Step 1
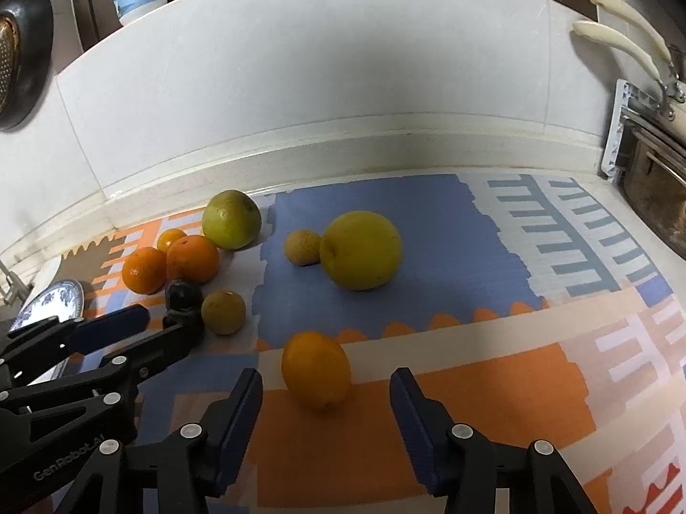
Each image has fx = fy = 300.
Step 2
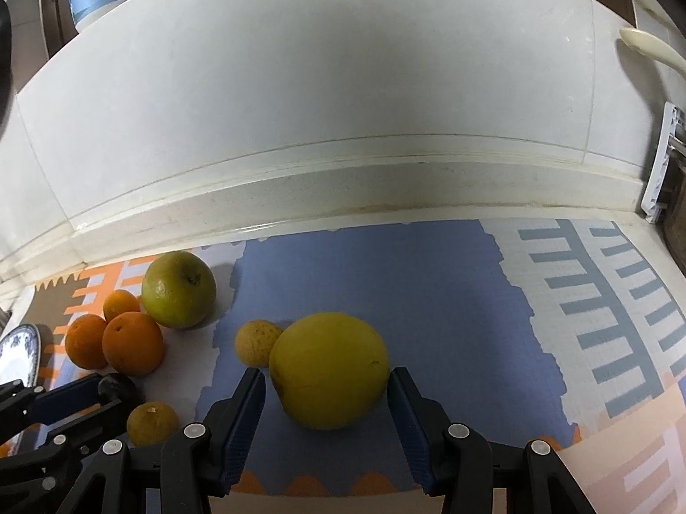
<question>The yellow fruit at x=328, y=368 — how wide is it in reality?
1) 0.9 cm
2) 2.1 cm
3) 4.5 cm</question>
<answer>3</answer>
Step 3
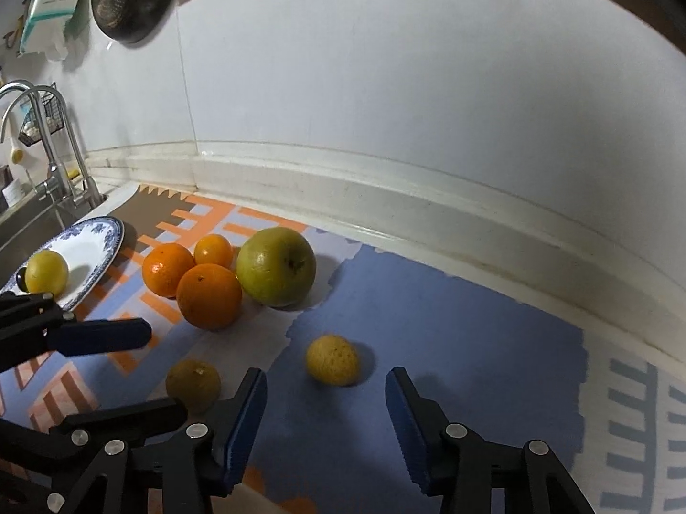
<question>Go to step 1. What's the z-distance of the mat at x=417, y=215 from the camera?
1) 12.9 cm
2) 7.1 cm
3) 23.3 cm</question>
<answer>3</answer>
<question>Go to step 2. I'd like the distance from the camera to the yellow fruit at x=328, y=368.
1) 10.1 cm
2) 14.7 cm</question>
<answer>1</answer>
